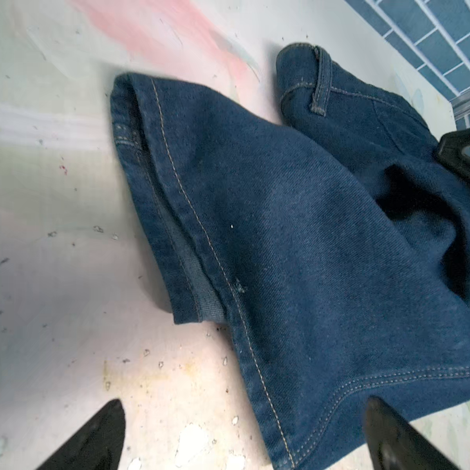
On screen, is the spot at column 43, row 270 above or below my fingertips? Above
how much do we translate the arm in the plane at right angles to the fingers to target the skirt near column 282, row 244 Right by 2.2 cm, up by 2.0 cm
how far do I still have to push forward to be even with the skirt 7.5 cm
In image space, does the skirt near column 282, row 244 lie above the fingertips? Yes
